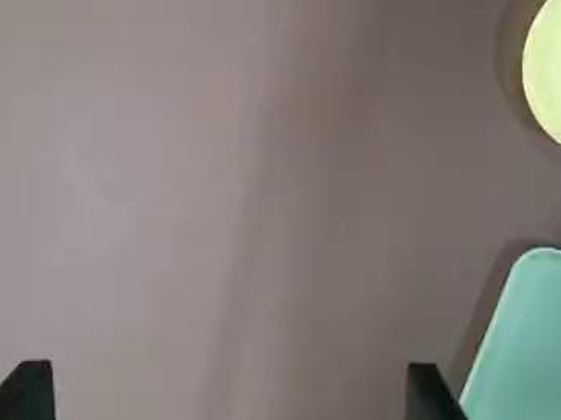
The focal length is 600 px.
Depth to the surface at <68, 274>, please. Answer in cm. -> About 59.2 centimeters from the camera.
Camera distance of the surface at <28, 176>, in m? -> Its depth is about 0.568 meters.
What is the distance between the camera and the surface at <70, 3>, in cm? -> About 53.6 centimeters.
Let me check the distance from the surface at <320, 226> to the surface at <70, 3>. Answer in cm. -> That's roughly 31.8 centimeters.
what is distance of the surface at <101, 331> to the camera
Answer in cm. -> 60.8 centimeters, roughly.
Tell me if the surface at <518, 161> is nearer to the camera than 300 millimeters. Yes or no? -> no
